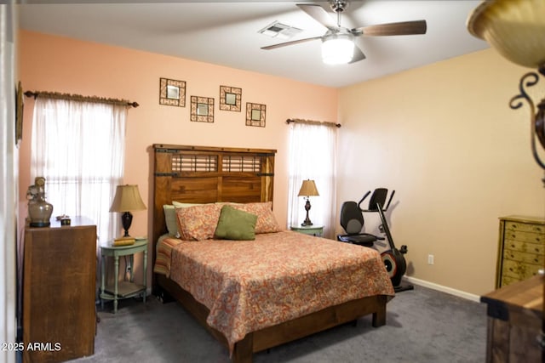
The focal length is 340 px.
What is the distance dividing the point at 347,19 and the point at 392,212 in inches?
107

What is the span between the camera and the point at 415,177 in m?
4.36

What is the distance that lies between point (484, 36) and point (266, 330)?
7.11ft

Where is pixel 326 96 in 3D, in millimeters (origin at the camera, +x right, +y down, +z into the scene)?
(859, -1353, 5391)

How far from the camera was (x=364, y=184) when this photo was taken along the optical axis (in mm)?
5082

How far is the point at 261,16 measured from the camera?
9.48 ft

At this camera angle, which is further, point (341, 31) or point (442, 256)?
point (442, 256)

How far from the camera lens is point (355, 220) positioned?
4.52 metres

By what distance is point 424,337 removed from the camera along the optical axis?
2.94 m

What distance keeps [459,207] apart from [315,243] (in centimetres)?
181

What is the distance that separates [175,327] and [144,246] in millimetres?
945

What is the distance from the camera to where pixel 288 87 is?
16.3ft

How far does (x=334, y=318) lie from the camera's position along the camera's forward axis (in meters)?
2.80

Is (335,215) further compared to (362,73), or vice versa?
(335,215)

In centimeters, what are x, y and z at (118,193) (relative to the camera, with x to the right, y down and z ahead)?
(-154, 12, 339)

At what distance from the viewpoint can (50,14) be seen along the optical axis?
114 inches

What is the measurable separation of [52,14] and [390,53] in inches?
130

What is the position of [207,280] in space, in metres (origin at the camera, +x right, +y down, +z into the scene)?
(-0.51, 0.77, 2.64)

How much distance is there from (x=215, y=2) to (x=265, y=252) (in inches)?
82.5

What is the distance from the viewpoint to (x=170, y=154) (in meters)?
3.95

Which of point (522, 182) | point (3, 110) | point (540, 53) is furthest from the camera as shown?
point (522, 182)

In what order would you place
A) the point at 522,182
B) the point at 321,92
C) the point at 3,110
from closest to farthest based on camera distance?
the point at 3,110 → the point at 522,182 → the point at 321,92

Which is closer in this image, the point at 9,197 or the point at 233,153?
the point at 9,197
